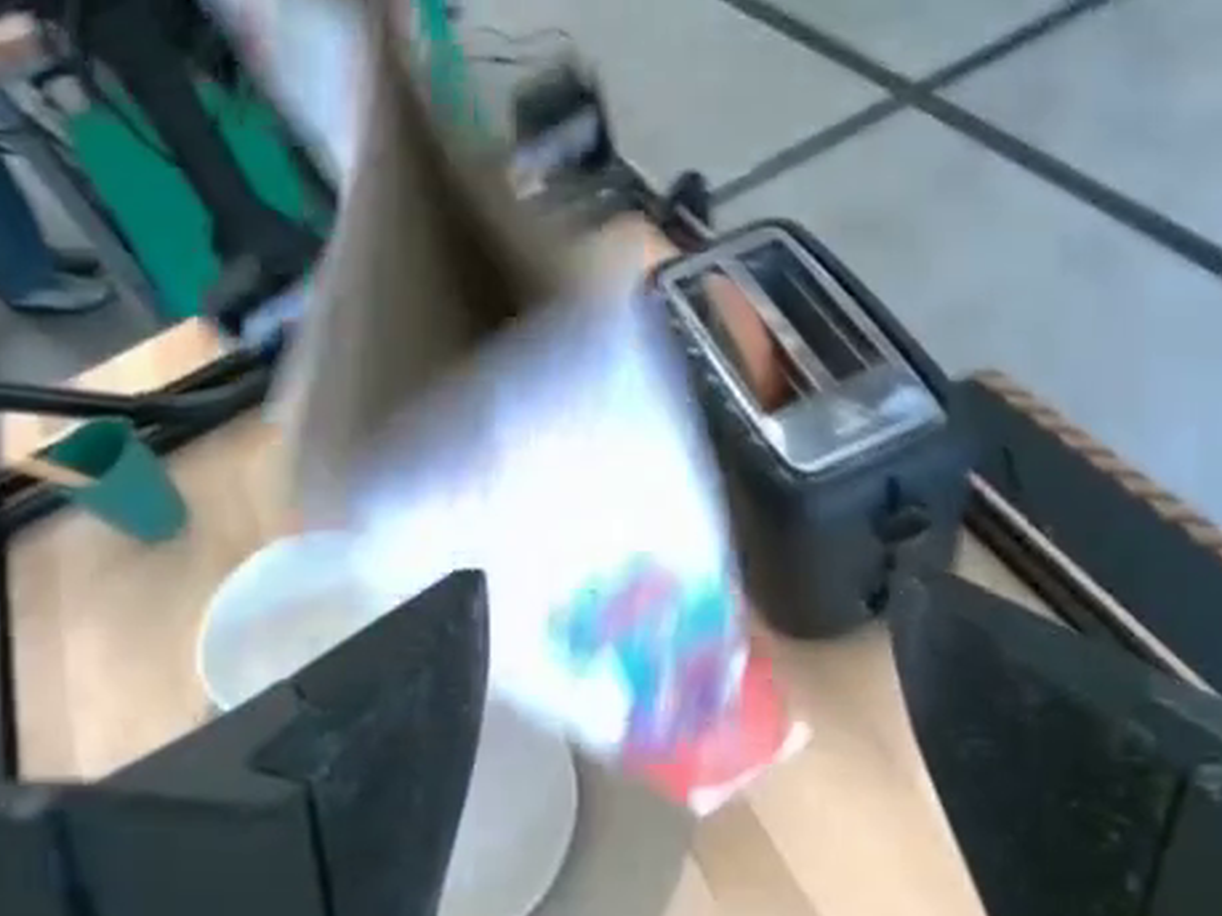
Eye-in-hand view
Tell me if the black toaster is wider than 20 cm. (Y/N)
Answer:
N
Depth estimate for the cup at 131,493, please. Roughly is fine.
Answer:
approximately 74 cm
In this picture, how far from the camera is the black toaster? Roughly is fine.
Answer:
approximately 48 cm
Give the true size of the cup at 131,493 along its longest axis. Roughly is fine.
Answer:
approximately 12 cm
